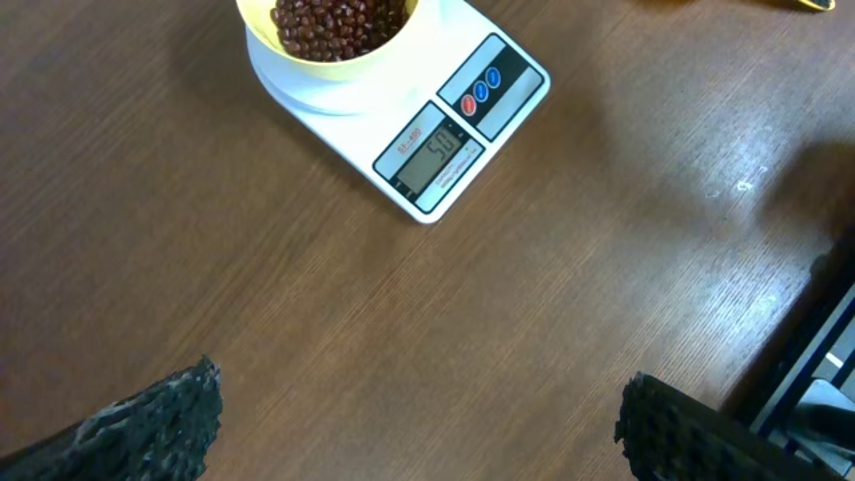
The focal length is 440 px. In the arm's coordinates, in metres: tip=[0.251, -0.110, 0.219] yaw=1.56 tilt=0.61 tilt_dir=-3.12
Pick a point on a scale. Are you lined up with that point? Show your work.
Scale: at (420, 122)
Spot straight below the gripper: (431, 333)
Error right in the picture ≈ -0.010 m
Error up in the picture ≈ 0.153 m
Picture right, in the arm's axes = (cos(yaw), sin(yaw)) = (cos(1.56), sin(1.56)) = (0.011, 1.000)
Picture up, in the arm's axes = (-sin(yaw), cos(yaw)) = (-1.000, 0.011)
Move = error right × picture right + error up × picture up = -0.010 × (0.011, 1.000) + 0.153 × (-1.000, 0.011) = (-0.153, -0.008) m
Goal = tip + move = (0.251, -0.110) + (-0.153, -0.008) = (0.098, -0.118) m
Distance to move = √((-0.153)² + (-0.008)²) = 0.153 m
Lined up (within 0.02 m)? 0.153 ≥ 0.02, so no
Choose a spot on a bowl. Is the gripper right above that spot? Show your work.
Bowl: at (388, 55)
Spot straight below the gripper: (431, 333)
Error right in the picture ≈ -0.030 m
Error up in the picture ≈ 0.183 m
Picture right, in the arm's axes = (cos(yaw), sin(yaw)) = (cos(1.56), sin(1.56)) = (0.011, 1.000)
Picture up, in the arm's axes = (-sin(yaw), cos(yaw)) = (-1.000, 0.011)
Move = error right × picture right + error up × picture up = -0.030 × (0.011, 1.000) + 0.183 × (-1.000, 0.011) = (-0.183, -0.028) m
Goal = tip + move = (0.251, -0.110) + (-0.183, -0.028) = (0.068, -0.138) m
Distance to move = √((-0.183)² + (-0.028)²) = 0.185 m
Lined up (within 0.02 m)? 0.185 ≥ 0.02, so no
